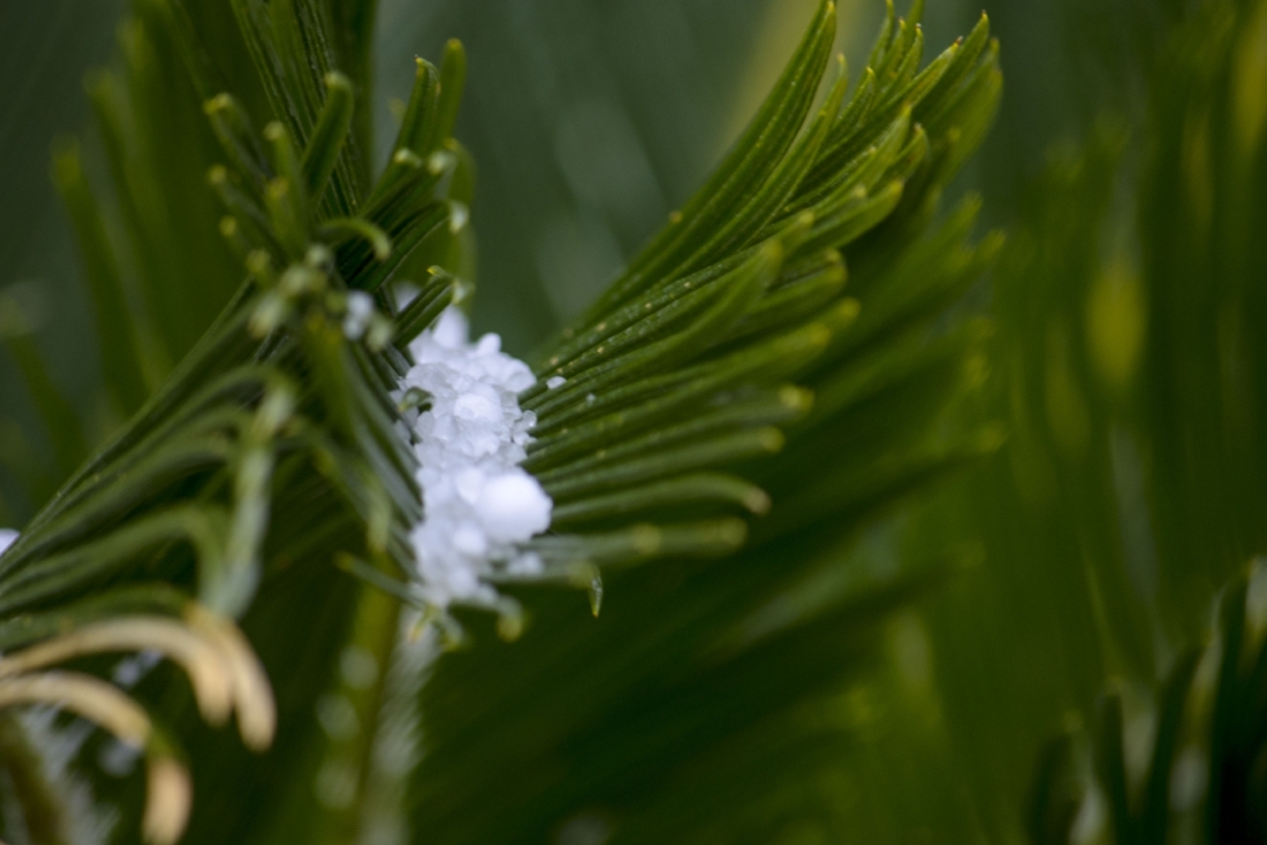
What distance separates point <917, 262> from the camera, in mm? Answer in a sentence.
That's 388 millimetres.
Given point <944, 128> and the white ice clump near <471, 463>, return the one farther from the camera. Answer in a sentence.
It would be point <944, 128>.
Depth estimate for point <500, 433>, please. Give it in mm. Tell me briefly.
327 millimetres, roughly.
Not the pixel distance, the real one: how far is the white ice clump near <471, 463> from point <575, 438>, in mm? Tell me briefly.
About 20 millimetres.
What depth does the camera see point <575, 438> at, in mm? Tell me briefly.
Somewhere near 323 millimetres.
